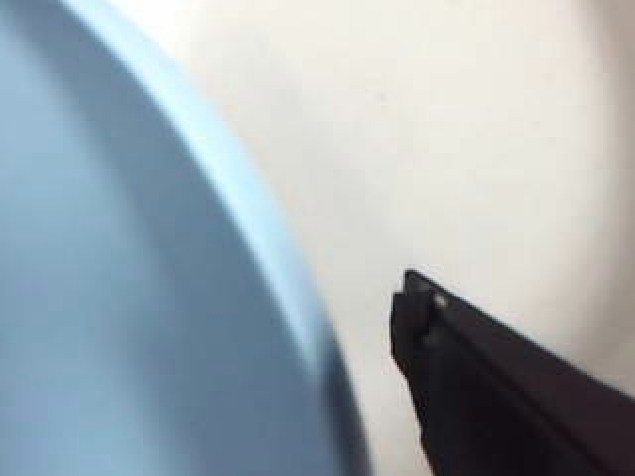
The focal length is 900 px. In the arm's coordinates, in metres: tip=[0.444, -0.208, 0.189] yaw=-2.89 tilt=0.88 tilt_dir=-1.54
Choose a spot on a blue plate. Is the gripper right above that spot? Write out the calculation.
Blue plate: at (36, 300)
Going straight down, the gripper lands at: (135, 364)
Gap right in the picture ≈ -0.018 m
Gap up in the picture ≈ 0.016 m
Picture right, in the arm's axes = (cos(yaw), sin(yaw)) = (cos(-2.89), sin(-2.89)) = (-0.969, -0.249)
Picture up, in the arm's axes = (-sin(yaw), cos(yaw)) = (0.249, -0.969)
Move = gap right · picture right + gap up · picture up = -0.018 · (-0.969, -0.249) + 0.016 · (0.249, -0.969) = (0.021, -0.011) m
Target = tip + move = (0.444, -0.208) + (0.021, -0.011) = (0.465, -0.219) m
Length of the move = √(0.021² + (-0.011)²) = 0.024 m
Lined up (within 0.02 m)? 0.024 ≥ 0.02, so no
